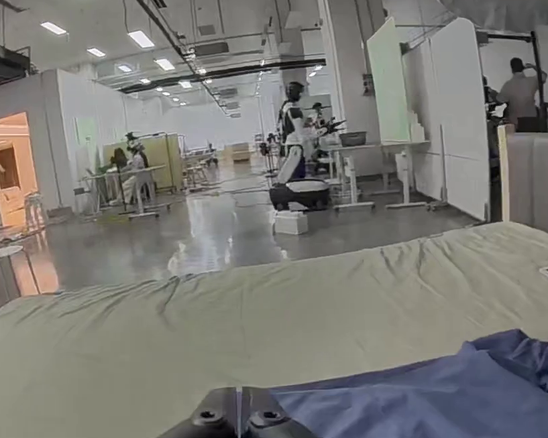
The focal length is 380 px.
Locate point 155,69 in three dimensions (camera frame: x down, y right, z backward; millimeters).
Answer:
(-3179, -2449, -7384)

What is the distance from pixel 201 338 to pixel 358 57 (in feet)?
20.34

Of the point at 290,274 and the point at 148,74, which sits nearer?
the point at 290,274

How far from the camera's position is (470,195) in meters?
3.15

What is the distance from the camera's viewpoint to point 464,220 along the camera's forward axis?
3.28m

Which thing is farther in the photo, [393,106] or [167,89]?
[167,89]

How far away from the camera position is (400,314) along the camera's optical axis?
0.82m

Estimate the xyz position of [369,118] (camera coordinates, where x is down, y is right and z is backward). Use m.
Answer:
(-1.656, 1.594, -6.104)

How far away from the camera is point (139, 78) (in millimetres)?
7401

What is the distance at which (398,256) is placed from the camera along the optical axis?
118.6 centimetres

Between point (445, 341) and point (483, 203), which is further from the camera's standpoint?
point (483, 203)

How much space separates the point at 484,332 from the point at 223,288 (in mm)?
714

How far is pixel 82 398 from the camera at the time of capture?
1.960ft

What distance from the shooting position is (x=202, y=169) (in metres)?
7.28

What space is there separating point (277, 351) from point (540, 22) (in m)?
1.57

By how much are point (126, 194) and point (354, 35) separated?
188.77 inches

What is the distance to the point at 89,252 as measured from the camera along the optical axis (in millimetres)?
3964

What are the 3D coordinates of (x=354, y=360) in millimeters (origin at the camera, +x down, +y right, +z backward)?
(261, 153, -670)

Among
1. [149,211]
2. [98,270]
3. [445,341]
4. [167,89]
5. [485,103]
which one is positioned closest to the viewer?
[445,341]

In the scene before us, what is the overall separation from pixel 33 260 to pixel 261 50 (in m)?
6.22

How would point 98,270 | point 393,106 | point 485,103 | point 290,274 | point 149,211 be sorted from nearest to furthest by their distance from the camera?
point 290,274, point 485,103, point 98,270, point 393,106, point 149,211

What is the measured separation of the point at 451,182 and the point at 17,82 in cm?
765.3

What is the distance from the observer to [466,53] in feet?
9.05
